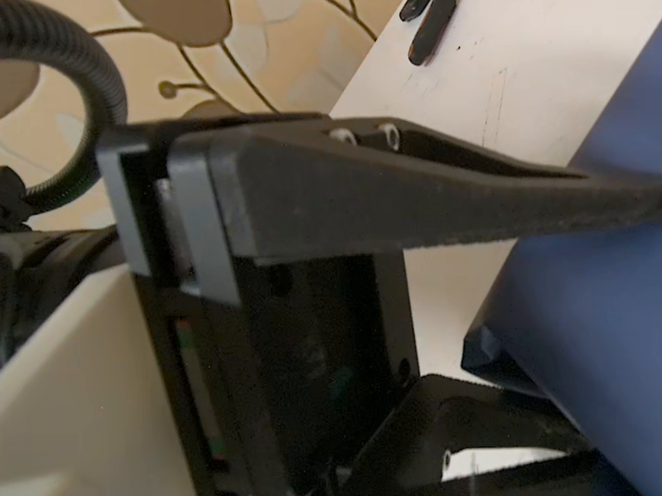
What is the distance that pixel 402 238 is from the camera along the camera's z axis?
0.09 metres

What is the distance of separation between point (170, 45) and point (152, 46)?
1.7 cm

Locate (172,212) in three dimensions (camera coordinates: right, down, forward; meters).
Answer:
(-0.028, -0.006, 0.112)

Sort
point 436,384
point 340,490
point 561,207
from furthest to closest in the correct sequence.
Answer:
point 436,384, point 340,490, point 561,207

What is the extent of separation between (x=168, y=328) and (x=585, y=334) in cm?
8.3

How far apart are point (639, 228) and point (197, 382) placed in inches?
3.72

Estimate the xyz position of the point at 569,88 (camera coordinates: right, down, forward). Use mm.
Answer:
(129, -83, 259)

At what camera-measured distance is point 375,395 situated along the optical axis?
5.74 inches

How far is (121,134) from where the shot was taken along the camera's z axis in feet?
0.37

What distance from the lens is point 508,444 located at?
0.368ft

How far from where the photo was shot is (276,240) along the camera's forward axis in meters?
0.10

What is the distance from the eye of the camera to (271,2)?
64.0 centimetres

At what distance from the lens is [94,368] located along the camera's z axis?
0.322 feet

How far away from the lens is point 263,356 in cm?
10.7

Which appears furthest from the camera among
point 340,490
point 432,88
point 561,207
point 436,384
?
point 432,88

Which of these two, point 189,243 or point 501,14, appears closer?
point 189,243

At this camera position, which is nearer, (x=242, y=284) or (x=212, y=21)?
(x=242, y=284)

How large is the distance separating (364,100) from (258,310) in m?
0.45

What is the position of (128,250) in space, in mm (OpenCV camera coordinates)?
(-36, 1, 114)

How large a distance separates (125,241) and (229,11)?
0.58 metres

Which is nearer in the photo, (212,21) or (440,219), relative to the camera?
(440,219)

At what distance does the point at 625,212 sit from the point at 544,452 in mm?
58

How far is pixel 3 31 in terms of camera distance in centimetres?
11.1
